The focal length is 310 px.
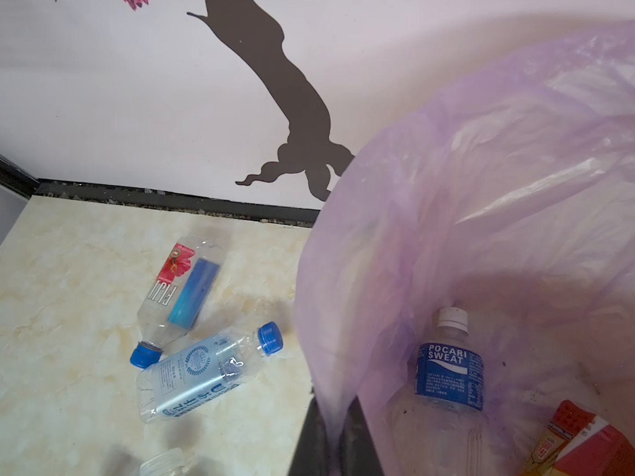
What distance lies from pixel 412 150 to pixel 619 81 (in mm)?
88

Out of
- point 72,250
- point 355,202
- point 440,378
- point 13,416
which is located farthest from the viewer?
point 72,250

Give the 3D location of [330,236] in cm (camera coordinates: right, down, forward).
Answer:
(0.5, -0.1, 11.0)

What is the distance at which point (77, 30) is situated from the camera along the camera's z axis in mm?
311

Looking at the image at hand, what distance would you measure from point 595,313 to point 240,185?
1.466 feet

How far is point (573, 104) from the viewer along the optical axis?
119mm

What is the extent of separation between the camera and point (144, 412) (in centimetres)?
34.5

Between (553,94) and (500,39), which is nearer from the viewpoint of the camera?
(553,94)

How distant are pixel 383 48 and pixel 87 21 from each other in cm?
27.5

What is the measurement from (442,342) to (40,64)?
0.52 metres

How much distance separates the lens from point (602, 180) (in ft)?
0.51

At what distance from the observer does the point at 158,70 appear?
0.33m

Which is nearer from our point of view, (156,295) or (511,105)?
(511,105)

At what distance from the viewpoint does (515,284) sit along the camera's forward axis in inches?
11.01

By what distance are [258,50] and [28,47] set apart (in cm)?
26.0

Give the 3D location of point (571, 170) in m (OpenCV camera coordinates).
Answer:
(0.129, -0.032, 0.150)

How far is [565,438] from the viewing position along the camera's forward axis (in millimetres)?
262

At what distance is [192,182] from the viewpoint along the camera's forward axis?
1.692ft

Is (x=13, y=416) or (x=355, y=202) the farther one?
(x=13, y=416)

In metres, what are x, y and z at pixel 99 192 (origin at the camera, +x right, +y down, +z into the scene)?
(-0.388, -0.077, 0.577)

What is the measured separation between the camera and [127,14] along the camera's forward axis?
28.3 centimetres

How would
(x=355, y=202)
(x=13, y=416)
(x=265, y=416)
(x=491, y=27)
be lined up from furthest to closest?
(x=13, y=416) > (x=265, y=416) > (x=491, y=27) > (x=355, y=202)

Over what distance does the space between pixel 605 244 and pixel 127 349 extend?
528 mm
